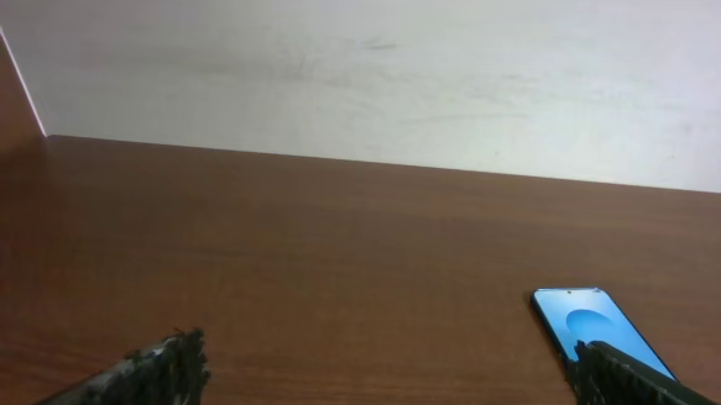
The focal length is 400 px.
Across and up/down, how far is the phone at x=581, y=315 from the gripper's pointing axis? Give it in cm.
Move 16.2 centimeters right and 15.8 centimeters down.
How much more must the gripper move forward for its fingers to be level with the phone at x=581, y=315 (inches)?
8.0 inches in the pointing direction.
